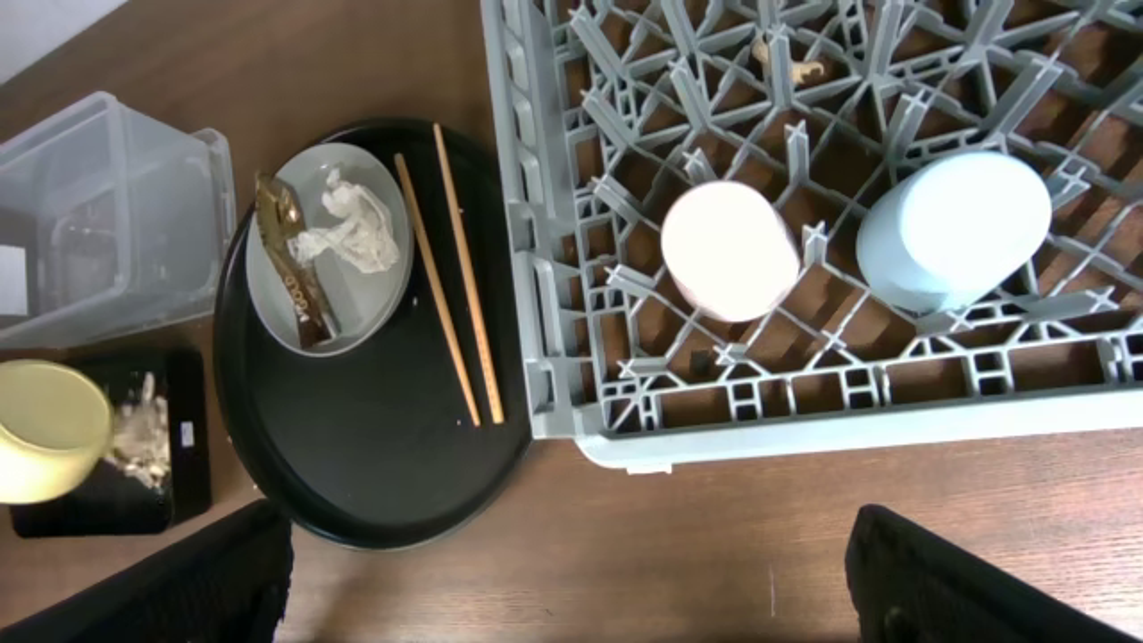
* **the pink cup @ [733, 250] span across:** 6.1 centimetres
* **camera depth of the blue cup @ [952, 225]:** 25.1 centimetres
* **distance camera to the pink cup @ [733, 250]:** 28.6 centimetres
